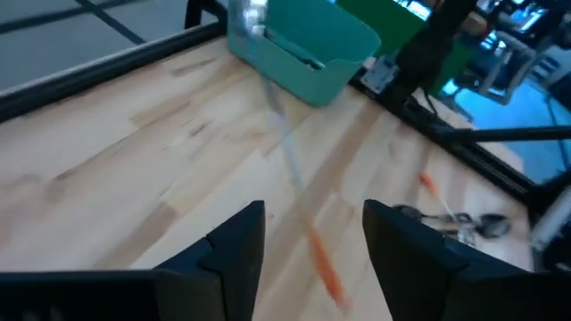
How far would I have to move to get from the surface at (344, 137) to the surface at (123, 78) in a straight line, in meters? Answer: approx 0.375 meters
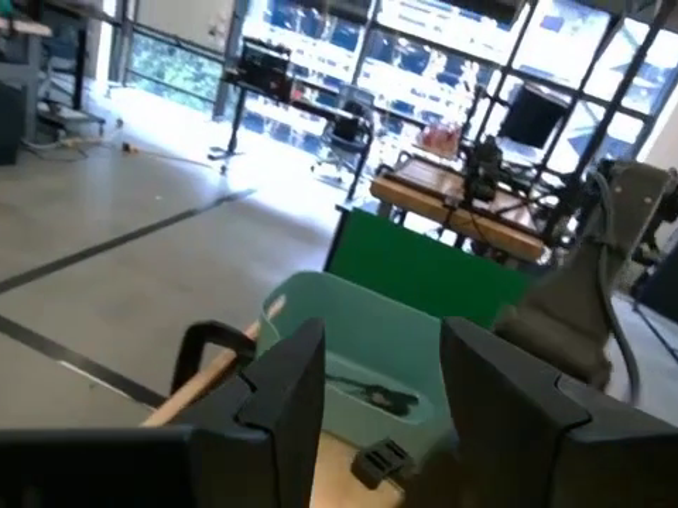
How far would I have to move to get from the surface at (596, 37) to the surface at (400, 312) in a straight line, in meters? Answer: approx 4.422 meters
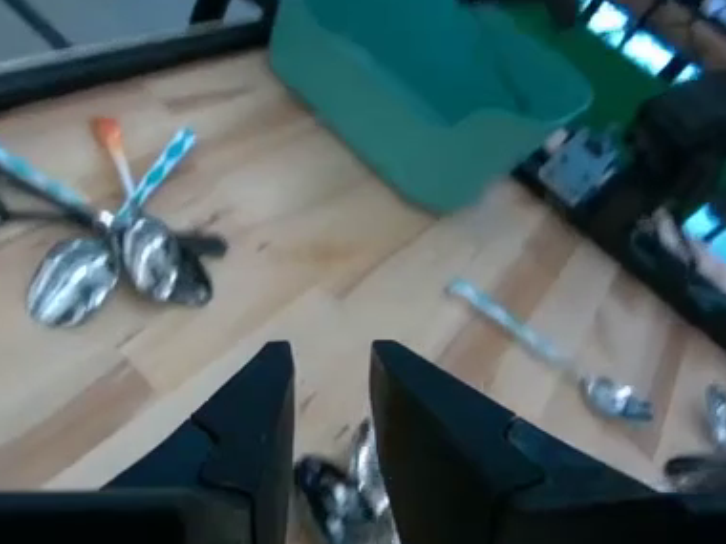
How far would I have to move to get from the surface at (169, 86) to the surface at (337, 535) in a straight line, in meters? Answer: approx 0.373 meters
